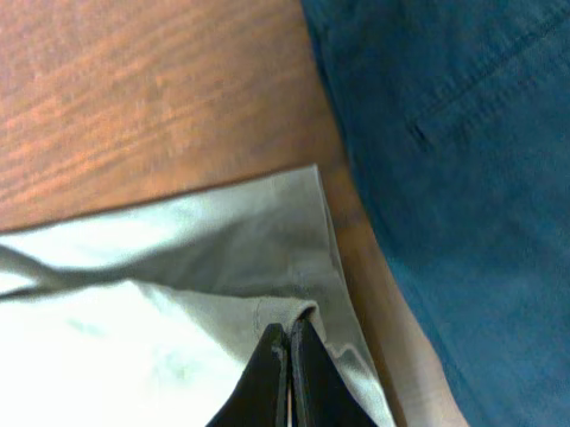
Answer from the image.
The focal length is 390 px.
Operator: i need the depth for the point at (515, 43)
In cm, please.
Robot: Its depth is about 14.1 centimeters.
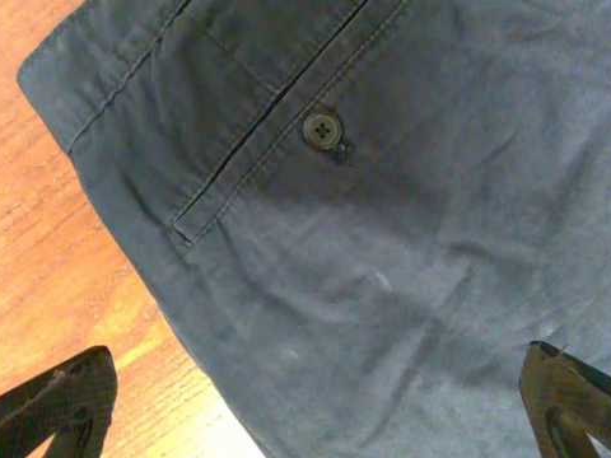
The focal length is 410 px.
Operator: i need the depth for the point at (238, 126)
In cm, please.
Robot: Its depth is about 16.8 centimeters.
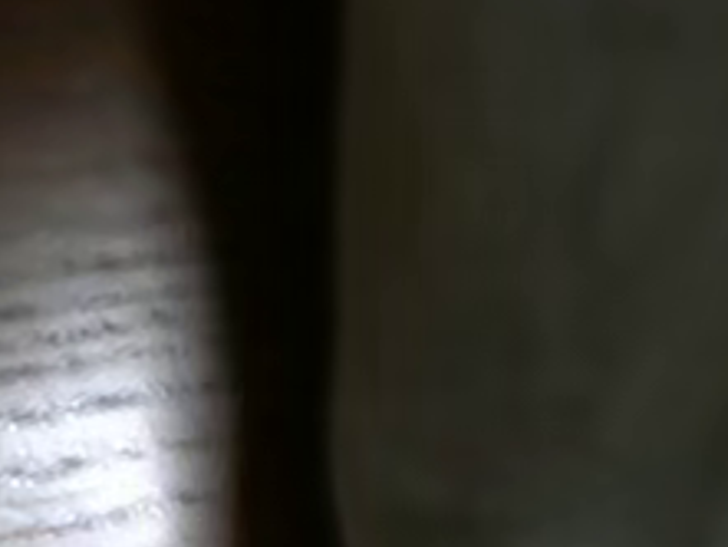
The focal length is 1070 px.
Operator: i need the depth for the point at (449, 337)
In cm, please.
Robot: Its depth is about 8.9 centimeters.
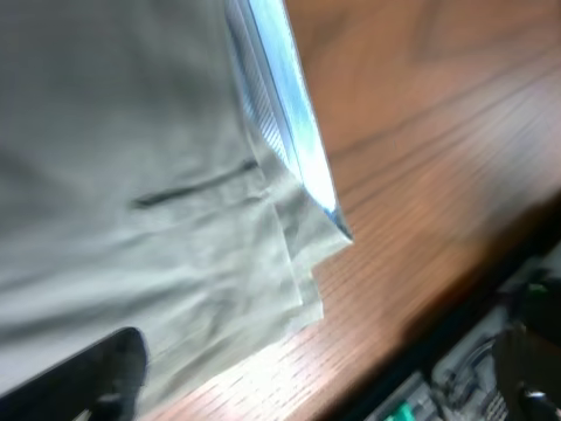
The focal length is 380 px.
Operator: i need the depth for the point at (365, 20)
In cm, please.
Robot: Its depth is about 18.2 centimeters.
